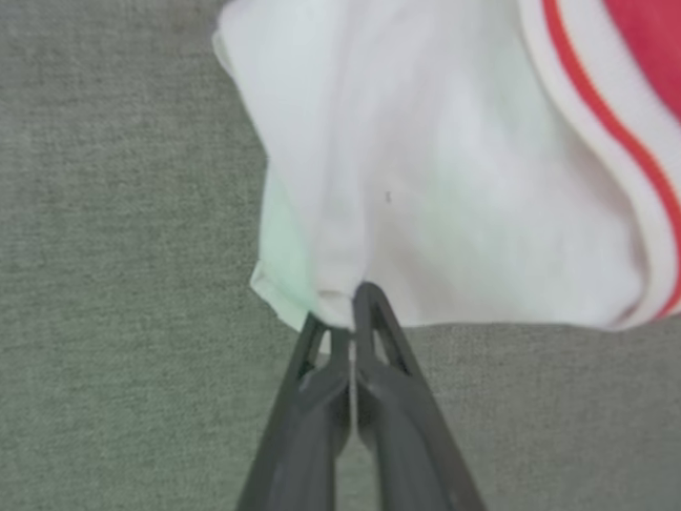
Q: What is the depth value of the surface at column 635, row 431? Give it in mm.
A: Estimated at 156 mm.
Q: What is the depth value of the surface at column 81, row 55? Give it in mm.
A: Estimated at 109 mm.
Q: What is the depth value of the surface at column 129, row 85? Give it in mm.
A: Estimated at 111 mm.
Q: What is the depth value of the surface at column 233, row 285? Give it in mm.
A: Estimated at 124 mm.
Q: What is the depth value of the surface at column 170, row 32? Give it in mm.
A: Estimated at 111 mm.
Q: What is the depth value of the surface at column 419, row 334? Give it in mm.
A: Estimated at 135 mm.
